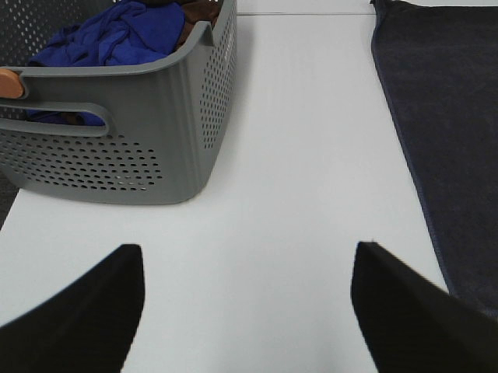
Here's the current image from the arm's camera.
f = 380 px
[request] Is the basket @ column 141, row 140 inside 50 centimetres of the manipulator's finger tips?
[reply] yes
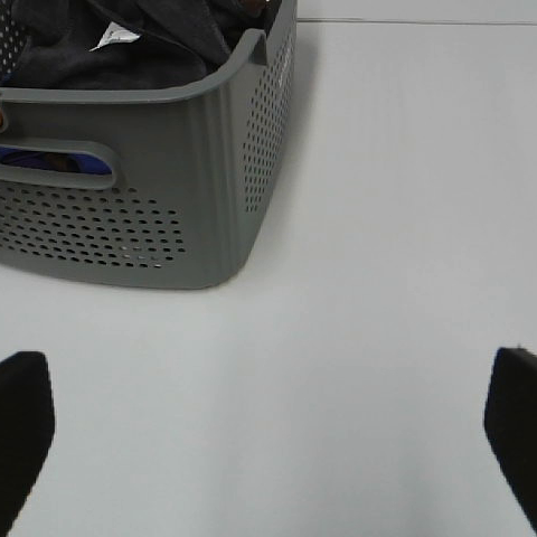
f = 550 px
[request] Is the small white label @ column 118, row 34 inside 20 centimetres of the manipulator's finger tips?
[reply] no
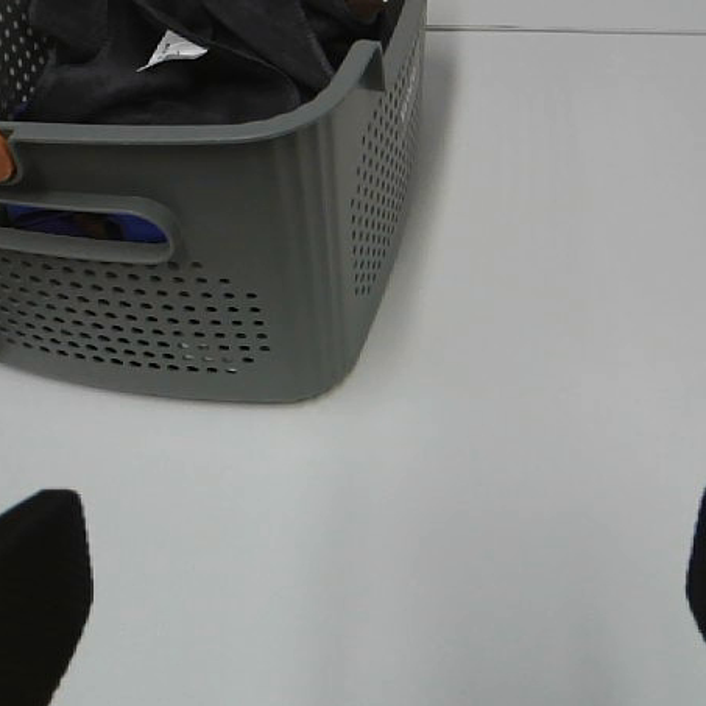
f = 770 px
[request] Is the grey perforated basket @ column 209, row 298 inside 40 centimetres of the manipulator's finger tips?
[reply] yes
